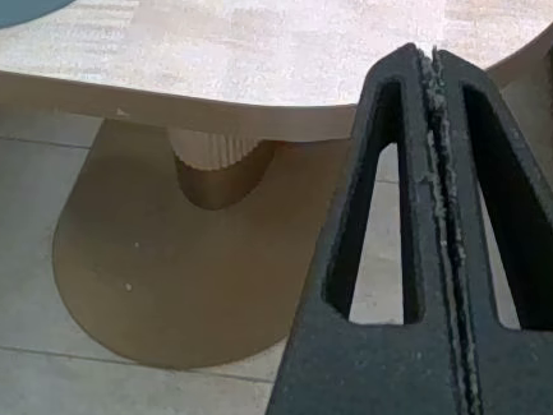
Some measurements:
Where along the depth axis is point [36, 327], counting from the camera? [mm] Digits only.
1019
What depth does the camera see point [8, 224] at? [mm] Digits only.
1114
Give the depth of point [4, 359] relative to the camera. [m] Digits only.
1.000
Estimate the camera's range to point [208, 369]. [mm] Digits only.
975
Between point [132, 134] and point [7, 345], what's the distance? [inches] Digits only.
13.2
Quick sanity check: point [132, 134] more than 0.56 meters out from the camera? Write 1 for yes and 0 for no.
1
